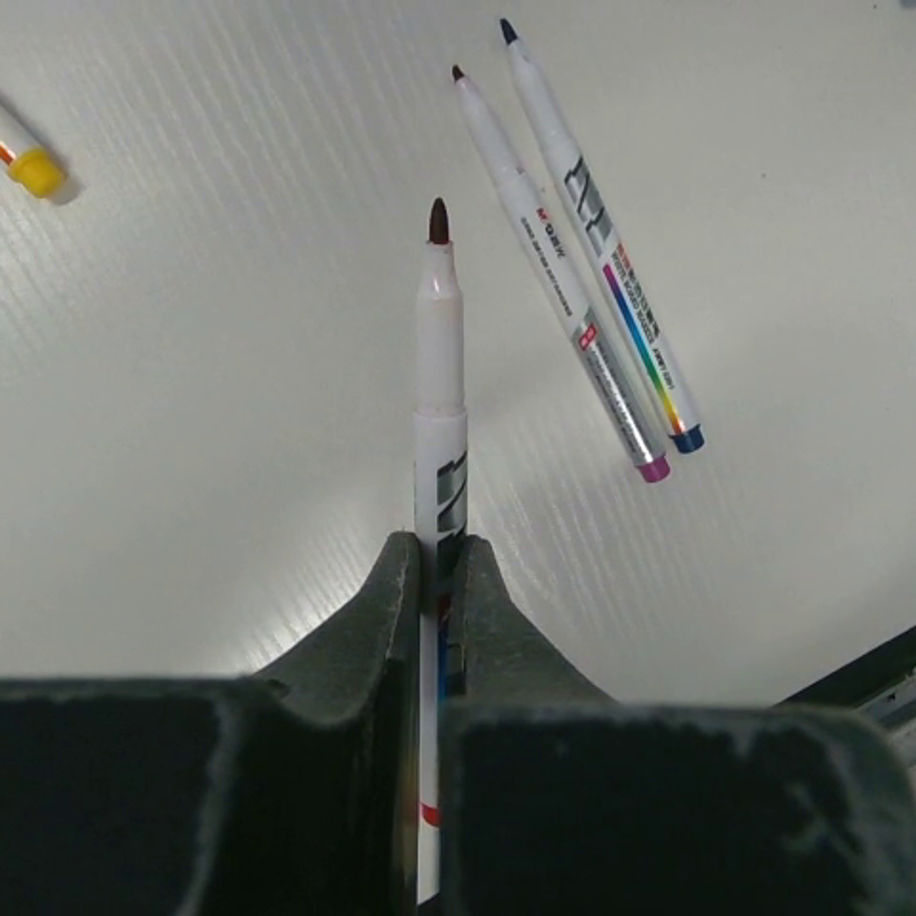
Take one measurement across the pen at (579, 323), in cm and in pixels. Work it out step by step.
Real span ≈ 13.2 cm
Opposite edges: (459, 69), (654, 482)
Span in pixels = √((654 - 459)² + (482 - 69)²) = 457 px
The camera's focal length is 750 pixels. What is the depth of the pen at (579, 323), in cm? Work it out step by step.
Depth = focal length × real span / span in pixels = 750 × 13.2 / 457 = 21.7 cm
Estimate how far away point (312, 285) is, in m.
0.206
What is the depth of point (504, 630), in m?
0.095
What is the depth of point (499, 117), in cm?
20.9
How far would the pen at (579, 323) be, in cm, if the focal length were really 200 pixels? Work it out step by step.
Depth = focal length × real span / span in pixels = 200 × 13.2 / 457 = 5.8 cm
